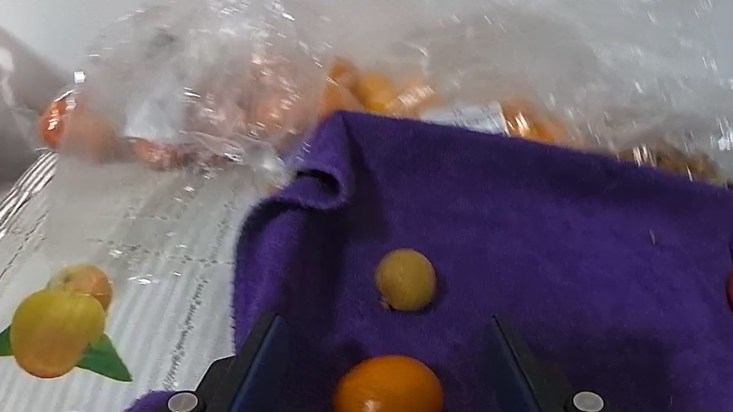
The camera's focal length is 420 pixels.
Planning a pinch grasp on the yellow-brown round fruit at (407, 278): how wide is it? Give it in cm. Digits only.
2.6

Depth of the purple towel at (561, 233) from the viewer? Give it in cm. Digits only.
22.9

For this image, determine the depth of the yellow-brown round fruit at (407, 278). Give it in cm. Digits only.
16.7

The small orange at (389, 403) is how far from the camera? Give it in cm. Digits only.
11.6

